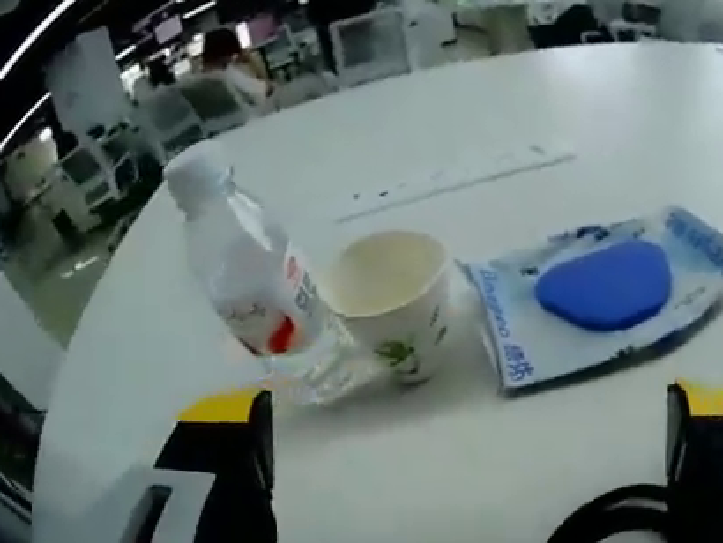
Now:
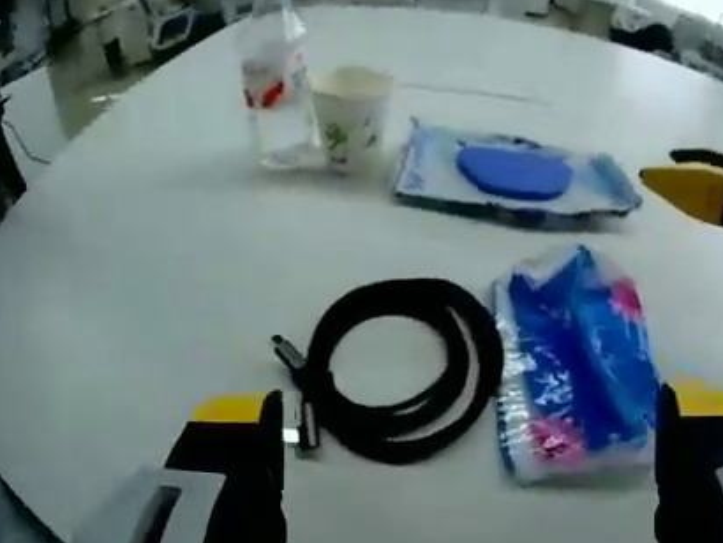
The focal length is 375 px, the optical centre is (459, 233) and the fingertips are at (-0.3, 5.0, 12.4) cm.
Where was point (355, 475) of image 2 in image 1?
out of view
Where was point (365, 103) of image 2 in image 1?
[424, 303]
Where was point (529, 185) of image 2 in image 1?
[638, 300]
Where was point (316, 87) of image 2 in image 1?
[338, 305]
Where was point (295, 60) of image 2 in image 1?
[290, 277]
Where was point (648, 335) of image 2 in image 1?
out of view
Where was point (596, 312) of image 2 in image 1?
out of view
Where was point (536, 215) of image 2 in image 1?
[671, 338]
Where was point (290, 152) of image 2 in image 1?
[333, 371]
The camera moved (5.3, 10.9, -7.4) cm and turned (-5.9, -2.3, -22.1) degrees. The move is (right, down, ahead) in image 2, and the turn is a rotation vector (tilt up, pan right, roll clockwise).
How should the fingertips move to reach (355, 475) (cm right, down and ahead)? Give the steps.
Same point in image 1: out of view, so can't triangulate
Depth by eye ≈ 15.1 cm
Right of the camera ≈ -5.1 cm
Down from the camera ≈ 11.9 cm
From the fingertips = (right, down, depth) - fingertips = (-5.1, 11.9, 15.1) - (-0.3, 5.0, 12.4) = (-4.8, 6.9, 2.7) cm
Between the fingers? no
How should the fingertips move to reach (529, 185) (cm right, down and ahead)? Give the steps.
Same point in image 1: (638, 300)
Lens distortion: too large to triangulate
Depth by eye ≈ 31.5 cm
Right of the camera = (x - centre x) · depth / focal length = (529 - 459) · 31.5 / 375 = 5.9 cm
Down from the camera = (y - centre y) · depth / focal length = (185 - 233) · 31.5 / 375 = -4.0 cm
From the fingertips = (right, down, depth) - fingertips = (5.9, -4.0, 31.5) - (-0.3, 5.0, 12.4) = (6.2, -9.0, 19.1) cm
Between the fingers? no
